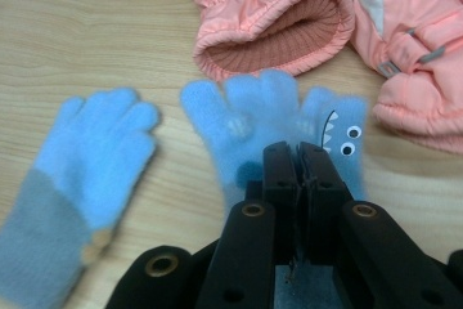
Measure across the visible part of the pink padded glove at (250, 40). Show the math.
Real size ≈ 9.2 cm
Edge pixels: (197, 40), (347, 40)
Size in the image = 347 - 197 = 150 px
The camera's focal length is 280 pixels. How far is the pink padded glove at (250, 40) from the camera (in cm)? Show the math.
Distance from the camera = focal length * real size / size in the image = 280 * 9.2 / 150 = 17.2 cm
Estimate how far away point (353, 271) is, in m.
0.067
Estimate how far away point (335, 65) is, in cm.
18.9
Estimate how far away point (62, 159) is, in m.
0.167
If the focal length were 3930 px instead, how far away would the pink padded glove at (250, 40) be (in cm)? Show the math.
Distance from the camera = focal length * real size / size in the image = 3930 * 9.2 / 150 = 241.0 cm
